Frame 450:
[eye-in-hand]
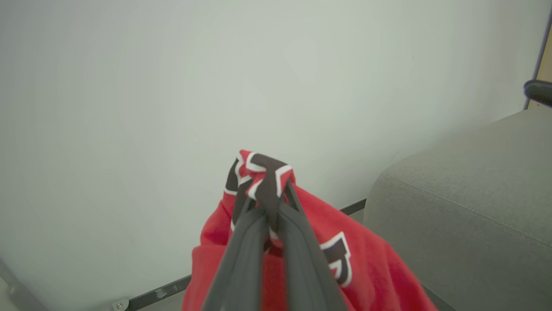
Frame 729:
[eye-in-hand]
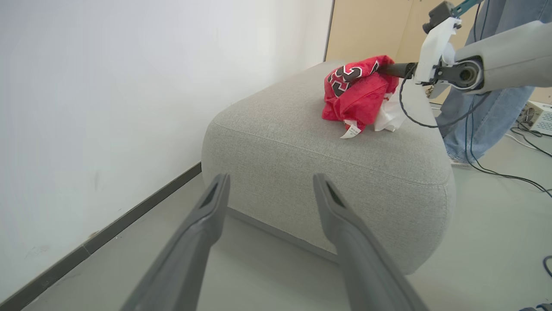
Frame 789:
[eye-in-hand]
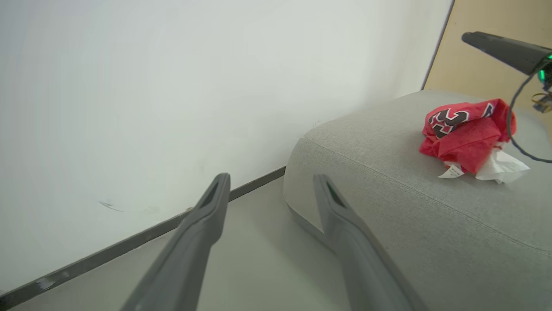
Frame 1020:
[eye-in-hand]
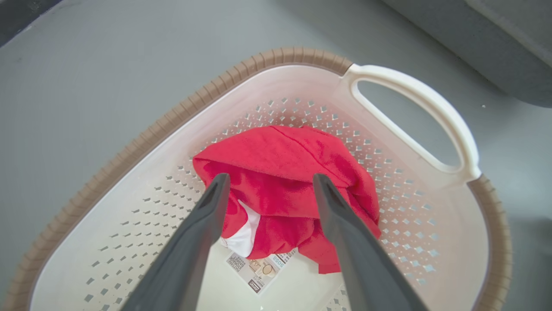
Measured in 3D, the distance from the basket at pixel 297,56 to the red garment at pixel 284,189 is eleven centimetres.
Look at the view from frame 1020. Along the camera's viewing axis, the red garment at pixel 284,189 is eighteen centimetres out.
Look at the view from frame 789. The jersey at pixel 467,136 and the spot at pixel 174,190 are seventy-four centimetres apart.
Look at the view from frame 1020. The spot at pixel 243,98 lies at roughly nineteen centimetres from the camera.
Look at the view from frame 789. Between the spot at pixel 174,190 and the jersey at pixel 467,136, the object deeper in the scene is the spot at pixel 174,190.
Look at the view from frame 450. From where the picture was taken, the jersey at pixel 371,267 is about ten centimetres away.
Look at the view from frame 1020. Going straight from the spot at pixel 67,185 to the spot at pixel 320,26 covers forty-nine centimetres.
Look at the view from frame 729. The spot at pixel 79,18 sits forty-two centimetres from the camera.
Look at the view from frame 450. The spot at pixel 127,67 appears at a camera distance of forty-eight centimetres.
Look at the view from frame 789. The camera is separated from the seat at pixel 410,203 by forty centimetres.
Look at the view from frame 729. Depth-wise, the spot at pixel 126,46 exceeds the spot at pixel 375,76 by fourteen centimetres.
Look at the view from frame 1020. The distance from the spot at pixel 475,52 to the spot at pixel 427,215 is twenty-seven centimetres.
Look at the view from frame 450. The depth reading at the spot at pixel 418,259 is forty-nine centimetres.
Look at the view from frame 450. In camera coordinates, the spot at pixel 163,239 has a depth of sixty-four centimetres.
